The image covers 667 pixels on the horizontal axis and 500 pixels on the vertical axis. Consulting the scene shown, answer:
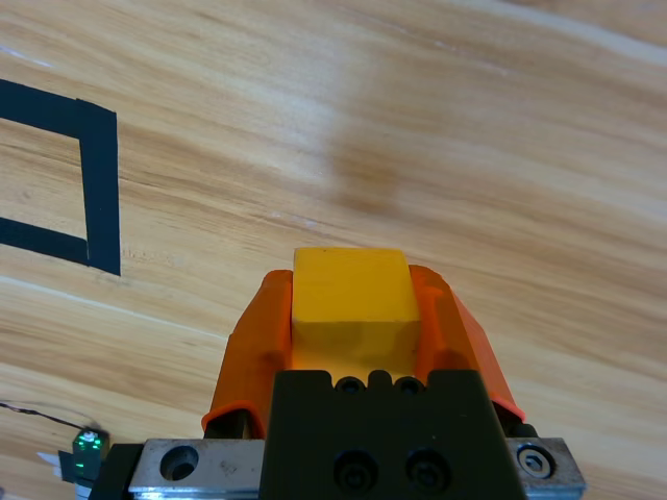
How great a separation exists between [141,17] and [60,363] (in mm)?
255

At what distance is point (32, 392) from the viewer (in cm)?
32.8

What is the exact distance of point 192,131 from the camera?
197mm

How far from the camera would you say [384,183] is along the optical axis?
20.0cm

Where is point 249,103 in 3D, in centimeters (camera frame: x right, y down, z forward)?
(-3.8, -7.1, 18.7)

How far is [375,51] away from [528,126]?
0.245ft

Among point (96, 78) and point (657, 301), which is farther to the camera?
point (657, 301)

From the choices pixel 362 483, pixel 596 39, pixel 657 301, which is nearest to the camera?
pixel 362 483

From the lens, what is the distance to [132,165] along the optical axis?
21.0 centimetres

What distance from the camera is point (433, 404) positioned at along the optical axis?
0.075m

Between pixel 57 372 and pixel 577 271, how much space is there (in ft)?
1.191

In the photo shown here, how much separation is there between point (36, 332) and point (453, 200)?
0.296 metres

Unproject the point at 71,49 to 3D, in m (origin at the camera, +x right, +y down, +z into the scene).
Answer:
(-0.119, -0.095, 0.183)

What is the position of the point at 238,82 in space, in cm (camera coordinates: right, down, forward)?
(-4.3, -7.9, 18.2)

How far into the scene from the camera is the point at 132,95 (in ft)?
0.625

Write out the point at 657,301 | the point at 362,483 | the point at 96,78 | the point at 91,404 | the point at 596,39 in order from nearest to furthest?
the point at 362,483 < the point at 596,39 < the point at 96,78 < the point at 657,301 < the point at 91,404

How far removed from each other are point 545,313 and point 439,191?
0.099m

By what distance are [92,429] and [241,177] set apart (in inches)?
11.18

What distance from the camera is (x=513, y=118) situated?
0.177 meters

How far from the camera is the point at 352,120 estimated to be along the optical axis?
0.608ft

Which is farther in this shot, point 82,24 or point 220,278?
point 220,278

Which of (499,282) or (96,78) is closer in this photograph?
(96,78)

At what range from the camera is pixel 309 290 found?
12.9 centimetres
